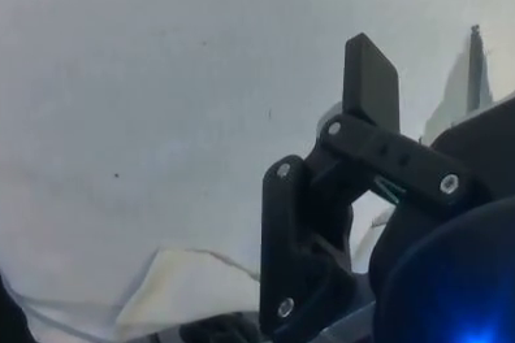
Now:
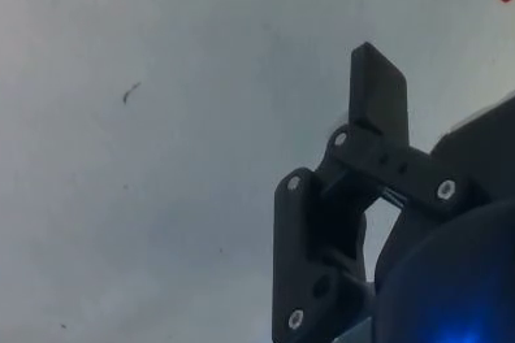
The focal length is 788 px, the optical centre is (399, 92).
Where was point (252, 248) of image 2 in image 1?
[297, 115]
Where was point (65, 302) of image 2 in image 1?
[125, 151]
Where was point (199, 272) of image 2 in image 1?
[247, 133]
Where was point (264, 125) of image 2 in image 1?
[331, 0]
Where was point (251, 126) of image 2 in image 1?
[320, 0]
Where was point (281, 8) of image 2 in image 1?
out of view
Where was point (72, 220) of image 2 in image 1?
[151, 71]
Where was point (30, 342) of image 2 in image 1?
[84, 189]
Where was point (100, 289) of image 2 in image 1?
[159, 141]
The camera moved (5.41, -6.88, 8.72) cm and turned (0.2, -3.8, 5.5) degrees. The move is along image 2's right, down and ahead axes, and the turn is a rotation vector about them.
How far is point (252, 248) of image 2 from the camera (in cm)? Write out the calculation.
In image 1: (297, 115)
Lens distortion: small
With the camera's turn undone = (297, 115) rotated by (-0.2, 3.8, -5.5) degrees = (352, 125)
Disparity in y = 125 − 248 = -123 px
Pixels from centre = 125 − 92 = 33 px
Depth = (focal length × move down − pixels from centre × move ahead) ÷ disparity = (788 × (-6.88) − 33 × 8.72) ÷ (-123) = (-5421.44 − 287.76) ÷ (-123) = -5709.2 ÷ (-123) = 46.4 cm
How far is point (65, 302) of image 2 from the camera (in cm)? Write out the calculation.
In image 1: (125, 151)
Lens distortion: small
With the camera's turn undone = (125, 151) rotated by (-0.2, 3.8, -5.5) degrees = (189, 176)
Disparity in y = 176 − 302 = -126 px
Pixels from centre = 176 − 92 = 84 px
Depth = (focal length × move down − pixels from centre × move ahead) ÷ disparity = (788 × (-6.88) − 84 × 8.72) ÷ (-126) = (-5421.44 − 732.48) ÷ (-126) = -6153.92 ÷ (-126) = 48.8 cm
